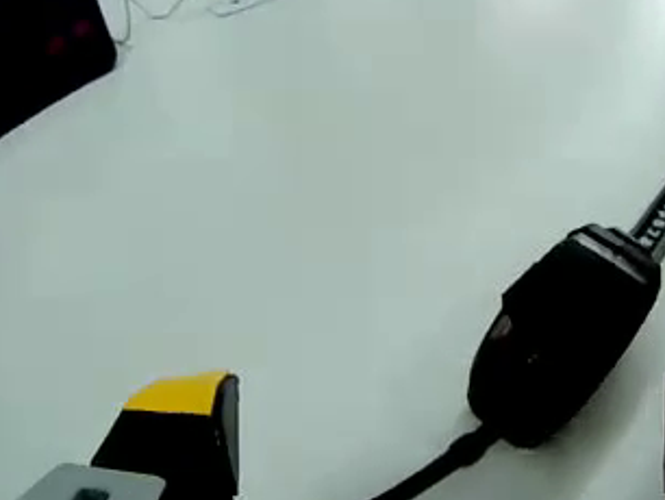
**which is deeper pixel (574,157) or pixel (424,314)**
Pixel (574,157).

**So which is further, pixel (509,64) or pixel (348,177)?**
Pixel (509,64).

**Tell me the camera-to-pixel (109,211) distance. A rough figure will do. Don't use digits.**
Two hundred ninety-two millimetres.

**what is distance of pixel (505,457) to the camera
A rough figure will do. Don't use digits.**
One hundred seventy-six millimetres.

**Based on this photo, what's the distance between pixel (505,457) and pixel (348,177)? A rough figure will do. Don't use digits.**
One hundred eighty-nine millimetres.

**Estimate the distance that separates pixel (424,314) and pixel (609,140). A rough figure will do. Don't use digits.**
Two hundred four millimetres.

